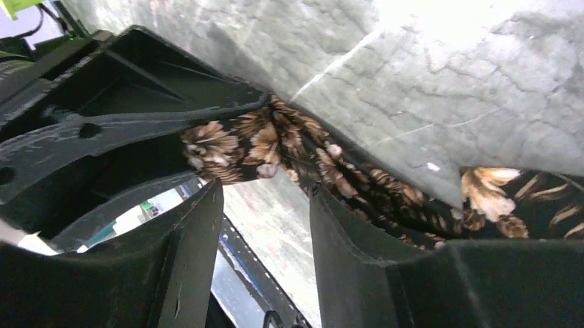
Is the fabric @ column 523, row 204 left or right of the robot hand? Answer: right
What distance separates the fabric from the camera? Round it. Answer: 9 centimeters
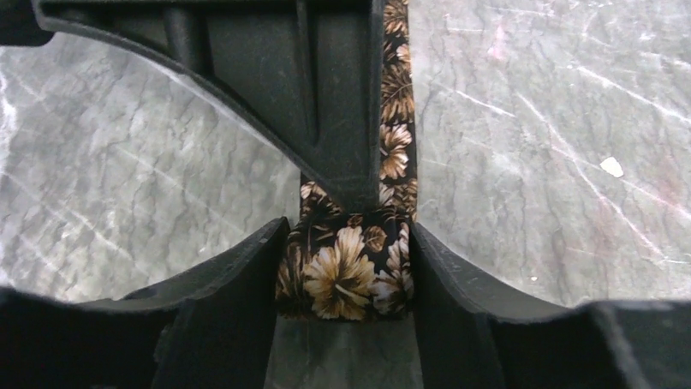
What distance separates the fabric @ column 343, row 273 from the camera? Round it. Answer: 12 centimeters
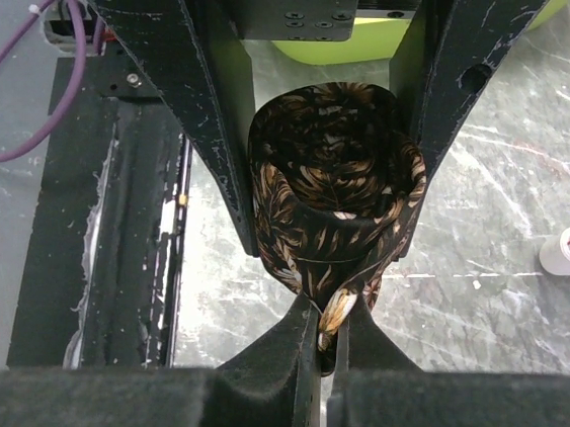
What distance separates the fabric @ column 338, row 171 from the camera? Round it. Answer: 13 centimeters
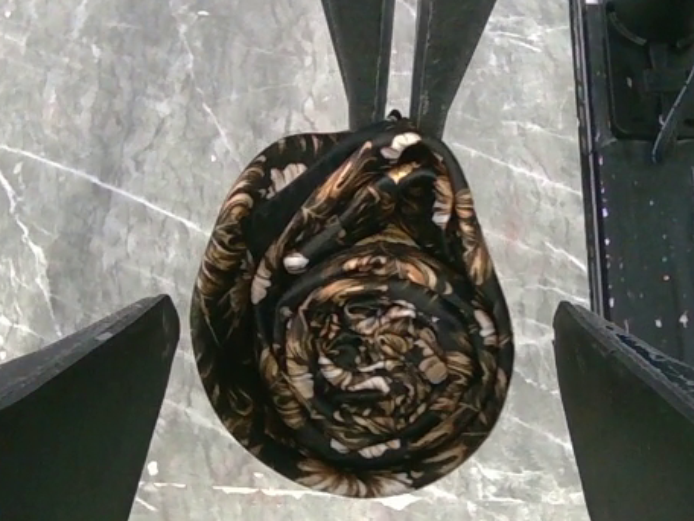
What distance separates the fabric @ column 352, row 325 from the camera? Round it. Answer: 14 centimeters
